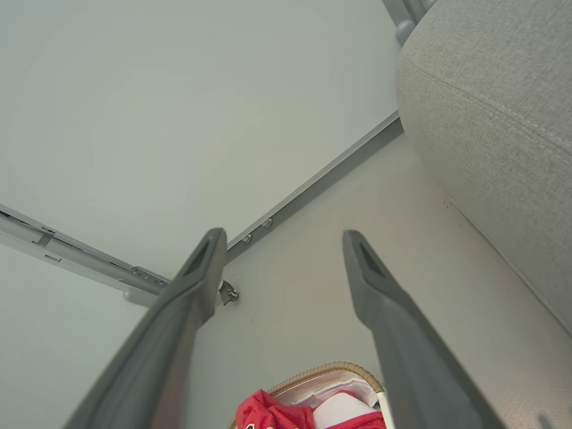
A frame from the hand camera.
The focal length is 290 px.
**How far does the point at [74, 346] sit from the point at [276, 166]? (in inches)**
about 24.9in

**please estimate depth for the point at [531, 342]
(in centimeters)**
about 39.4cm

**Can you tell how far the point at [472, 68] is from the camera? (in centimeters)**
about 25.7cm

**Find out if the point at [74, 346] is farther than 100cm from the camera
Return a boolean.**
false

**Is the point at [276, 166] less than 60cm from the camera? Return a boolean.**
false

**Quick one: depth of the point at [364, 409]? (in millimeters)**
about 380mm

